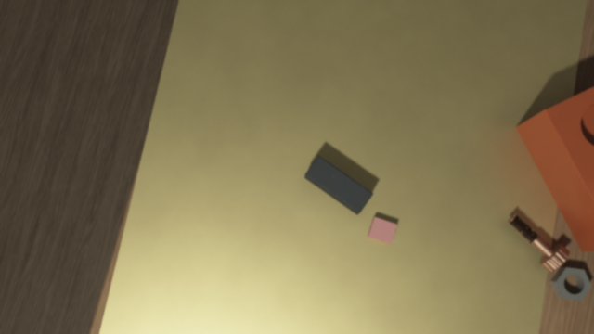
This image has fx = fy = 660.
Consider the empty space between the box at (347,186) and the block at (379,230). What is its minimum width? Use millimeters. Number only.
12

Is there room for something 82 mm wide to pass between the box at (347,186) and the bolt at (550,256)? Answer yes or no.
yes

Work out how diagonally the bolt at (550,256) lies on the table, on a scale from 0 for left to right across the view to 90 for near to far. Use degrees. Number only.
44

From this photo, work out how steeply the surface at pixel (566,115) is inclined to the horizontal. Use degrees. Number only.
0

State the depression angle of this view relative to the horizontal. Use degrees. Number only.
82

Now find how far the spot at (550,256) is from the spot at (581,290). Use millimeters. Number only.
39

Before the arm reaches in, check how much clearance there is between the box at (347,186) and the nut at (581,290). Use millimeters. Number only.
168

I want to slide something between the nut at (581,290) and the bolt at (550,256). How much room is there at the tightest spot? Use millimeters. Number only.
8

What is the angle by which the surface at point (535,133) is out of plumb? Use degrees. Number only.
0

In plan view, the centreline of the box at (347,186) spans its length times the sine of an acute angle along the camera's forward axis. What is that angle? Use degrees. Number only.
35

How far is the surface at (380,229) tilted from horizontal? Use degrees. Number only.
0

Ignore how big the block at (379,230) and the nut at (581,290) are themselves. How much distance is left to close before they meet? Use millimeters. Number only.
139

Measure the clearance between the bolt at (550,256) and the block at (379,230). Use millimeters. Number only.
93

